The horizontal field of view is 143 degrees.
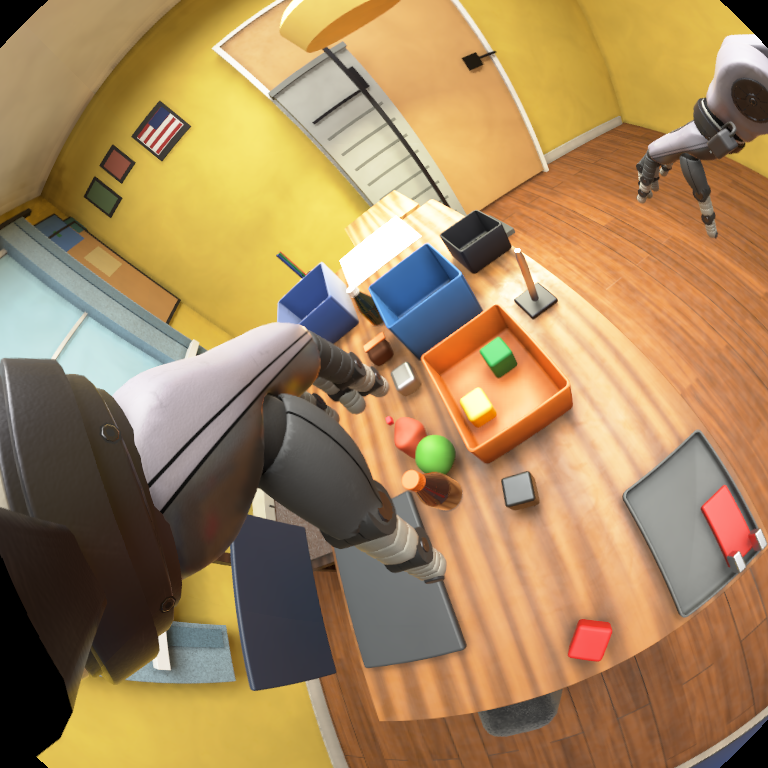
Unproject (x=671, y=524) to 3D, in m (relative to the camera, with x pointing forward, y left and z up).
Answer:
(0.255, -0.391, -0.191)

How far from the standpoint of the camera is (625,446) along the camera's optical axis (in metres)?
0.352

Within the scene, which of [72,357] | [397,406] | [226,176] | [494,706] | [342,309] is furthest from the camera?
[226,176]

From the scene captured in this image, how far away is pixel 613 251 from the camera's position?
124.2 cm

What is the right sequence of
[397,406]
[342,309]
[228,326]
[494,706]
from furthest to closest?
[228,326] → [342,309] → [397,406] → [494,706]

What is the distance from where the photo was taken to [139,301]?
156.9cm

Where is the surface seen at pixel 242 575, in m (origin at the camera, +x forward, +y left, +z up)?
(0.347, 0.202, -0.273)

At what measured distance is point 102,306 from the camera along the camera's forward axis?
46.38 inches

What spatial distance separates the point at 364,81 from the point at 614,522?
2.099 meters

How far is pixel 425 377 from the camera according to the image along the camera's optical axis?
25.45 inches

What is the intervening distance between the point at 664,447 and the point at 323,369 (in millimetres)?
480

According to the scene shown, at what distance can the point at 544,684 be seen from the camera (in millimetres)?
241

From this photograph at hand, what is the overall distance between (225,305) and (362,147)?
1.549m

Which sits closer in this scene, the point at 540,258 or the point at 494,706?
the point at 494,706

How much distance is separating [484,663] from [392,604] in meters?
0.187

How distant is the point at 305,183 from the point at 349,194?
31.8 cm

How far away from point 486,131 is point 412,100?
58.9 cm

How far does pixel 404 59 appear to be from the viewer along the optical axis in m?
1.129

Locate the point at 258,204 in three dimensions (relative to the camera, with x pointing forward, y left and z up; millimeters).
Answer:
(1713, 848, 1213)

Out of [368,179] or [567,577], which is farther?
[368,179]

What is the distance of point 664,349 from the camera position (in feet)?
3.000

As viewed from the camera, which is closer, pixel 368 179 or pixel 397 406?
pixel 397 406

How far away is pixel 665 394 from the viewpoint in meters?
0.337
